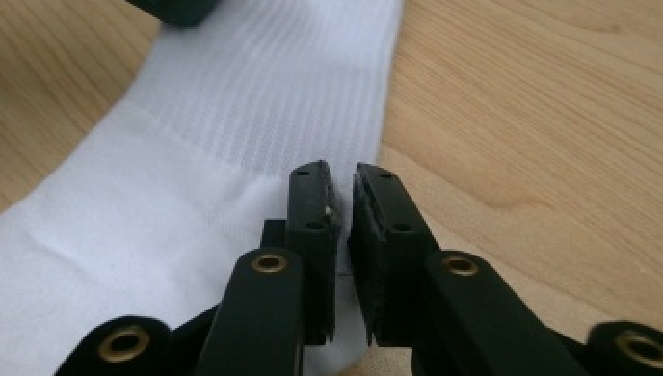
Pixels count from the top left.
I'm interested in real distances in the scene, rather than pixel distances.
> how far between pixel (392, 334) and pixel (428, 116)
86 millimeters
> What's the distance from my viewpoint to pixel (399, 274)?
75 millimeters
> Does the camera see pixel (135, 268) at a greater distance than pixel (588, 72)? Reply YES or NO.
NO
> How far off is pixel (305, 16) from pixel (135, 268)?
111 millimeters
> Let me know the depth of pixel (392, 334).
78 millimeters
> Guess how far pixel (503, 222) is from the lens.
126 millimeters
